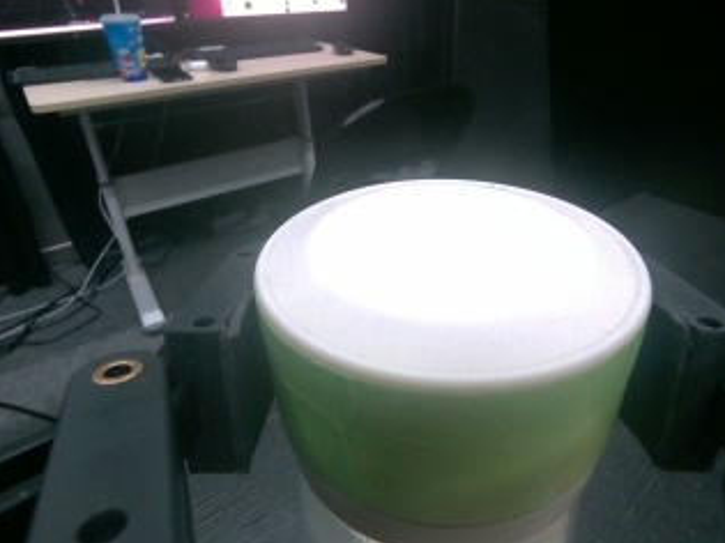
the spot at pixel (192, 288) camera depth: 1.85 metres
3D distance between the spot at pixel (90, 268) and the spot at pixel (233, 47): 1.02 metres
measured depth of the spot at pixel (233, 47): 1.70 metres
